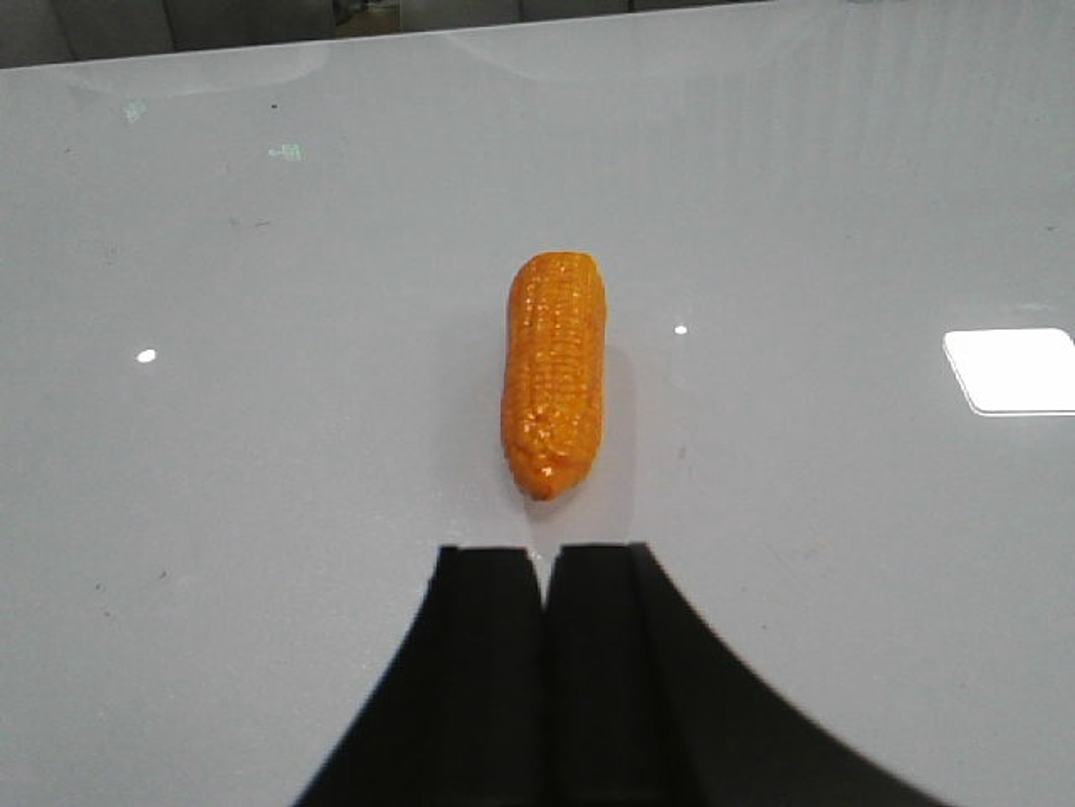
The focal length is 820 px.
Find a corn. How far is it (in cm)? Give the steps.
Position in the image: (555, 374)
Endpoints: (505, 374), (601, 377)
Span in pixels = √((601 - 505)² + (377 - 374)²) = 96 px
Real span ≈ 3.7 cm
Depth = focal length × real span / span in pixels = 820 × 3.7 / 96 = 31.6 cm
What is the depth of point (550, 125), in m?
0.599
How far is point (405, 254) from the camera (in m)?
0.473
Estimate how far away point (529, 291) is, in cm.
35.1
